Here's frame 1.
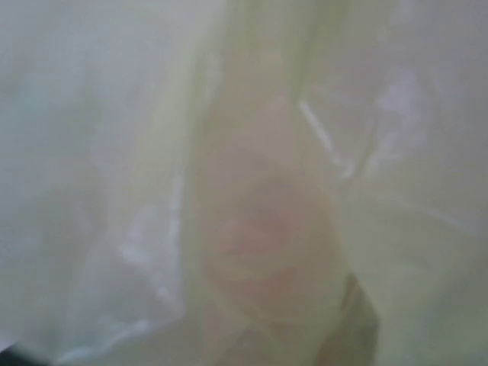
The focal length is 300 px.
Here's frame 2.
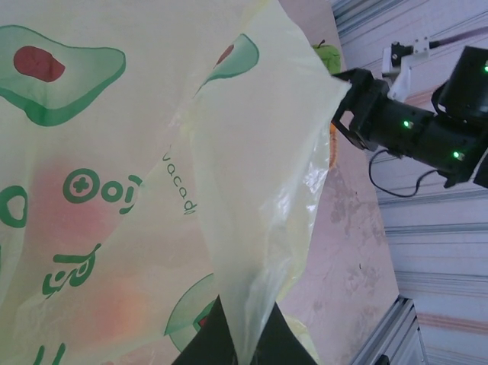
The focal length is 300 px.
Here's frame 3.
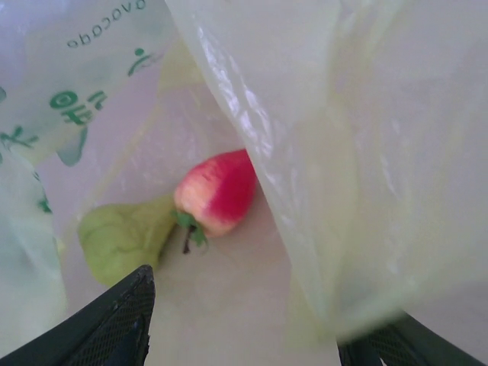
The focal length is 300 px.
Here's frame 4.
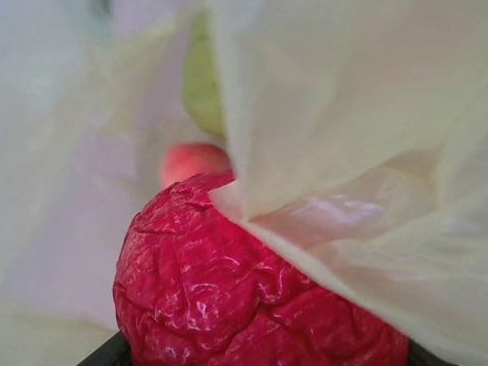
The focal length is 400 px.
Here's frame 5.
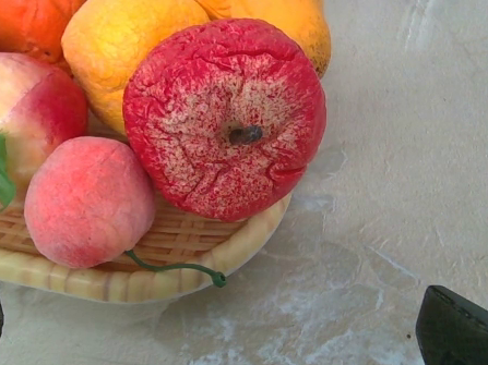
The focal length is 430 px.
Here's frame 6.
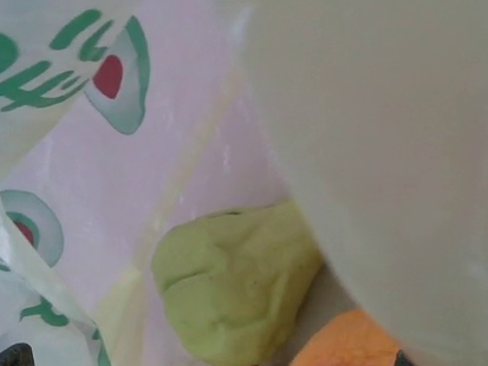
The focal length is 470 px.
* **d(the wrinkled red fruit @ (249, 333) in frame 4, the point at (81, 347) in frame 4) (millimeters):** 193
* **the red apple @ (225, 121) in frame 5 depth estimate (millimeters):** 121
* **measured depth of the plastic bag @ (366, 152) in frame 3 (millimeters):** 224
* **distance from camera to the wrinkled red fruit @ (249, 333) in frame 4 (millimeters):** 76
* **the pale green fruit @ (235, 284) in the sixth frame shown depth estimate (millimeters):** 174
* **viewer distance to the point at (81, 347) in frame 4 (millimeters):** 230
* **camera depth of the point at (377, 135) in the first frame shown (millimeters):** 264
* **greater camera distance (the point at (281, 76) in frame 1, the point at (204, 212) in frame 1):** point at (281, 76) in frame 1
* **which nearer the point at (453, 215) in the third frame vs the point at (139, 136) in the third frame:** point at (453, 215) in the third frame
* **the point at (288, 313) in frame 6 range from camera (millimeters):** 181
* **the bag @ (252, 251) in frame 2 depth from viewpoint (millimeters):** 95
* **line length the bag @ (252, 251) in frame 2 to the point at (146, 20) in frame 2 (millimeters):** 339
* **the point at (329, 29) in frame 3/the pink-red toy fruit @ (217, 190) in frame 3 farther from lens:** point at (329, 29) in frame 3
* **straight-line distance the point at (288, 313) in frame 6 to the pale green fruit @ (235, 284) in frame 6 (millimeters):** 25
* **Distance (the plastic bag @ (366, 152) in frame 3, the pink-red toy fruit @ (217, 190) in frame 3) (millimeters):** 114
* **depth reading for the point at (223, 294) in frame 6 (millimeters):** 173
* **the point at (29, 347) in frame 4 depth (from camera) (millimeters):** 242
